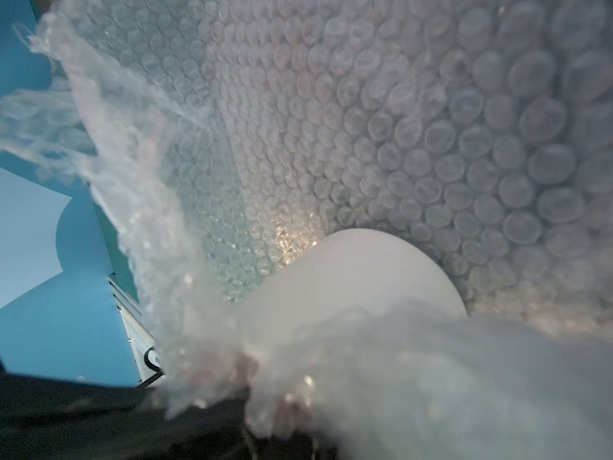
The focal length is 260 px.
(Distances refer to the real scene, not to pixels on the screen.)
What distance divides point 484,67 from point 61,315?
68.4 cm

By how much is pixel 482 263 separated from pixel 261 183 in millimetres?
112

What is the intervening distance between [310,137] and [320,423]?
3.96 inches

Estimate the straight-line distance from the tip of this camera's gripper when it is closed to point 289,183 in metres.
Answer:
0.08

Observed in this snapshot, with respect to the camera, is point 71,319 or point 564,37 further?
point 71,319

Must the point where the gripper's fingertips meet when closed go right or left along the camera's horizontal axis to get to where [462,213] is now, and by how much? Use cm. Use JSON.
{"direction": "right", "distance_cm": 5.9}

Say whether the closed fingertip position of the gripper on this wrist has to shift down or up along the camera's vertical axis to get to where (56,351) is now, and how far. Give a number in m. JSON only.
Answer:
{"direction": "down", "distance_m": 0.171}

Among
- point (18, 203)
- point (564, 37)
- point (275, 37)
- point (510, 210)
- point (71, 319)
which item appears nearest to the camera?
point (564, 37)

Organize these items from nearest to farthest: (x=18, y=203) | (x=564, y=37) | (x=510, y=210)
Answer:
(x=564, y=37), (x=510, y=210), (x=18, y=203)

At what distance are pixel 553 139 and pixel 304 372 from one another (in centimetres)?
9.7

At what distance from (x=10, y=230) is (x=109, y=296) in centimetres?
19.5

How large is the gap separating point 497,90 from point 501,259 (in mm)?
57

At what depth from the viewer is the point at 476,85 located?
0.08 metres

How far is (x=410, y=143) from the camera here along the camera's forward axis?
0.10m

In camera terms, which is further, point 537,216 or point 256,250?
point 256,250

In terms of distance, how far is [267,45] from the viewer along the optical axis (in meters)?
0.11

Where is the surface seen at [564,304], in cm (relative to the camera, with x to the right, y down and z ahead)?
(9.3, 2.5, 9.4)

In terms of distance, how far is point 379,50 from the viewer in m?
0.09

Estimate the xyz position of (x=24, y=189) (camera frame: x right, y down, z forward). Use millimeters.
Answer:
(-438, -59, 397)

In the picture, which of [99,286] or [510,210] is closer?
[510,210]

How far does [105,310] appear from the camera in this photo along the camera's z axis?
546 mm

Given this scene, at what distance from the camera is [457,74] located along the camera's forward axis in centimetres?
8.2

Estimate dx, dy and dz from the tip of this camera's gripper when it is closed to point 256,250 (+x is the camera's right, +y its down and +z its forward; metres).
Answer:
(-0.033, -0.035, 0.074)

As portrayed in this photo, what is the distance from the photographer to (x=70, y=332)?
1.669 feet

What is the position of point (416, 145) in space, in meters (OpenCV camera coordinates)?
(0.041, -0.030, 0.096)

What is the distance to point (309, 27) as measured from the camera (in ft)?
0.33

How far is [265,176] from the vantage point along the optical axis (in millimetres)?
143
